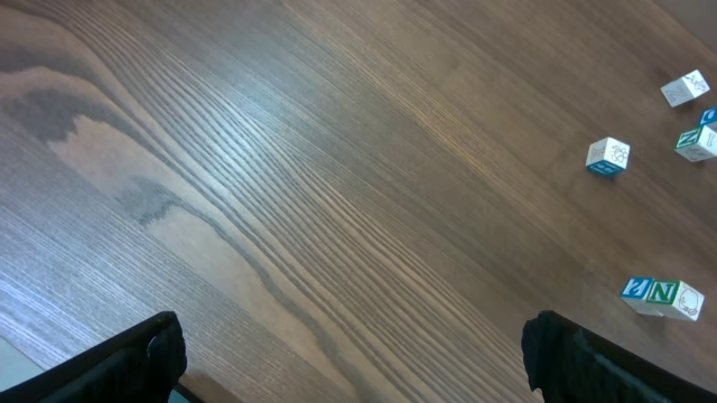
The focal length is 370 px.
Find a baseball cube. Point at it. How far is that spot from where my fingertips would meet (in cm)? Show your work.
Where the fingertips would meet: pixel (356, 330), depth ≈ 9.5 cm
Baseball cube: pixel (608, 152), depth ≈ 41.6 cm
Ahead = object depth - fingertip depth = 41.6 - 9.5 = 32.1 cm
Right of the fingertips ≈ 28.8 cm
Down from the fingertips ≈ -9.1 cm
Straight-line distance = √(ahead² + right² + down²) = √(32.1² + 28.8² + (-9.1)²) = 44.1 cm
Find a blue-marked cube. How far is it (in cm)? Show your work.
Position in the image: (635, 290)
Edges: (641, 278), (641, 314)
Span in the image = 314 - 278 = 36 px
Real span ≈ 4.2 cm
Depth = focal length · real span / span in the image = 370 · 4.2 / 36 = 43.2 cm
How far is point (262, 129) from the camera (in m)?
0.386
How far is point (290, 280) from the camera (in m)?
0.363
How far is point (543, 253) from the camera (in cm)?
41.3
